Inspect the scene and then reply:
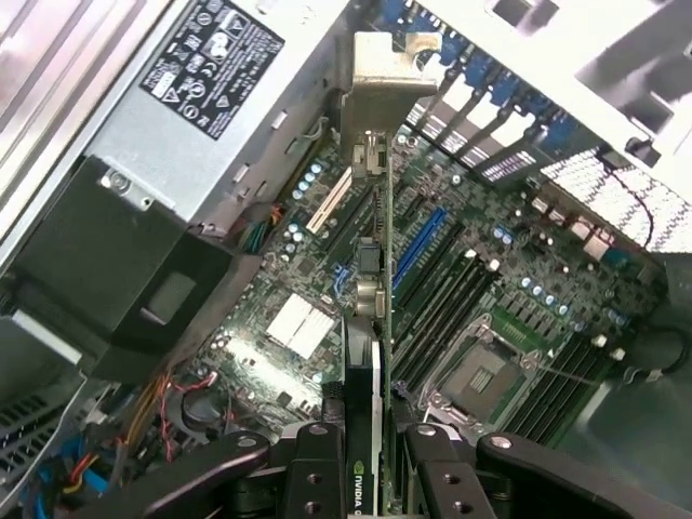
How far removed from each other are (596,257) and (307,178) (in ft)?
0.809

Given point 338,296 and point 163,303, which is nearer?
point 163,303

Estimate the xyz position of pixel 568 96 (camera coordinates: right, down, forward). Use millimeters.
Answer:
(117, -88, 221)

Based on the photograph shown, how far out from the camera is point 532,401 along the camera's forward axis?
14.67 inches

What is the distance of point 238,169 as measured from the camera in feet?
0.790

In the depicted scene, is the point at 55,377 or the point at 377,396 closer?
the point at 377,396

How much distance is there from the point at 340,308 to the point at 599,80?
316mm

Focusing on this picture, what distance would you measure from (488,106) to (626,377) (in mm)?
262

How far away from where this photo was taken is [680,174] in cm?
22.3

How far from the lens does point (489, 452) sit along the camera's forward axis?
9.4 centimetres

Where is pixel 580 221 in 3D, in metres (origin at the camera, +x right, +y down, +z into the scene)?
(0.190, -0.035, 0.341)

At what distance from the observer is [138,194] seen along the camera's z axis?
0.733 ft

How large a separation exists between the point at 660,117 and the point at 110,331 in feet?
1.443

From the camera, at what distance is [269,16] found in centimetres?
22.2

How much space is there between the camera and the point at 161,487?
8.0cm

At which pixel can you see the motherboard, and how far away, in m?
[476,293], 0.371 m

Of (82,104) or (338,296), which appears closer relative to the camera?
(82,104)

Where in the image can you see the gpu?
(373, 280)

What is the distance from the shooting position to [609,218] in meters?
0.332
